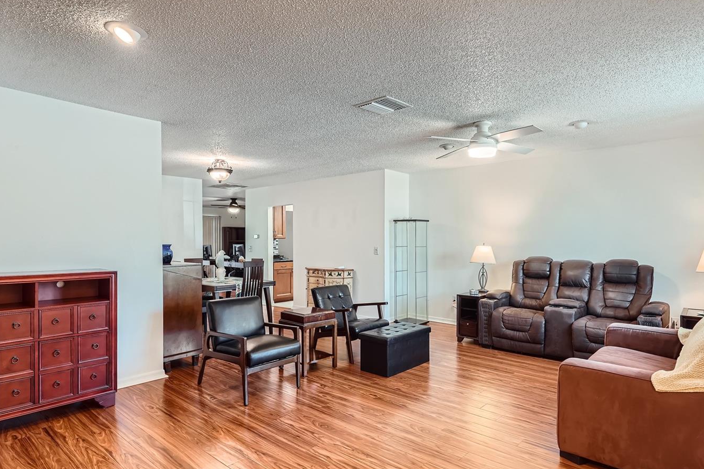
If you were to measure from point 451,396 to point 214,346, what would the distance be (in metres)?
2.19

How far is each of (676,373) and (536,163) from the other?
4.21m

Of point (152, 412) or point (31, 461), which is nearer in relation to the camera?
point (31, 461)

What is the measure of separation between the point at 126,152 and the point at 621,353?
457cm

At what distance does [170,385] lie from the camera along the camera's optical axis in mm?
3982

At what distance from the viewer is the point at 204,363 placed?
12.9 feet

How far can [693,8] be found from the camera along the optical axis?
2121 mm

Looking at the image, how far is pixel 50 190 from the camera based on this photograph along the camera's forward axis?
11.9 ft

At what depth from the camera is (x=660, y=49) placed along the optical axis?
2562 millimetres

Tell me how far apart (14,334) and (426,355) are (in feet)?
12.0

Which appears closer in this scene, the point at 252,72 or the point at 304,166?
the point at 252,72

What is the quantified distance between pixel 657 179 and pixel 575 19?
3.68 m

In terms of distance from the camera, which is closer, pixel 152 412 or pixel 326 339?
pixel 152 412

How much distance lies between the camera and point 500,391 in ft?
12.2

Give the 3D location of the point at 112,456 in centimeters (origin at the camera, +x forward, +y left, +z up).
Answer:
(266, 151, -140)

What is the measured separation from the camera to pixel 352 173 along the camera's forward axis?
724cm

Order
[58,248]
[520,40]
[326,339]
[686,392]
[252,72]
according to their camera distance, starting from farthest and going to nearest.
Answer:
[326,339] → [58,248] → [252,72] → [520,40] → [686,392]

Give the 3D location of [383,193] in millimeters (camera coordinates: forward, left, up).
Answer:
(6875, -527, 664)

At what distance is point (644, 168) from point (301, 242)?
5.66 m

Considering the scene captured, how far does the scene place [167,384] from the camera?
4013mm

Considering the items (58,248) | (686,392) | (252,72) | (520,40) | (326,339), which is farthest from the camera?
(326,339)

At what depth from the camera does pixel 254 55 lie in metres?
2.77

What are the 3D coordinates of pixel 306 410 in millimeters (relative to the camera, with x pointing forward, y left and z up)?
(3344, 360, -1415)
